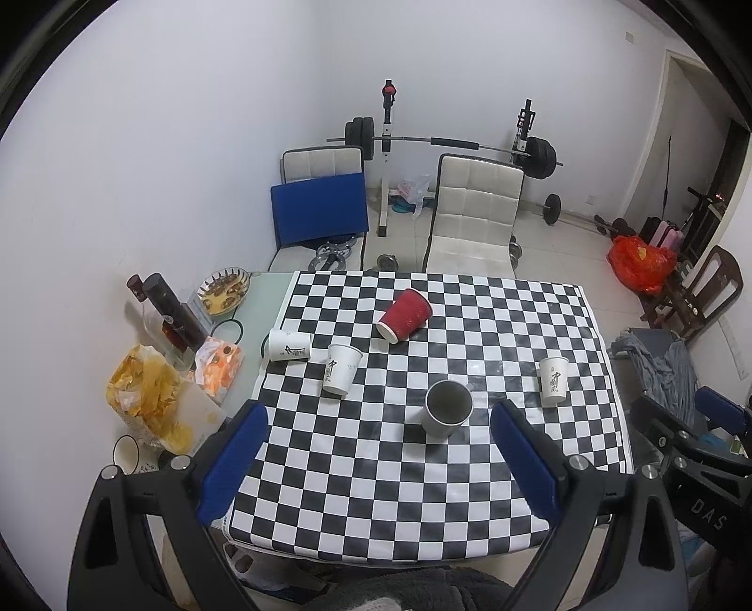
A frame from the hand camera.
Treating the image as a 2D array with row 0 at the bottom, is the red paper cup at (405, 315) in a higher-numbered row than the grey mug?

yes

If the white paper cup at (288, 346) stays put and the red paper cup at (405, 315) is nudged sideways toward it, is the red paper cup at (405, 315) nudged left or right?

left

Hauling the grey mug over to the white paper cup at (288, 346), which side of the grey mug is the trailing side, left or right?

right

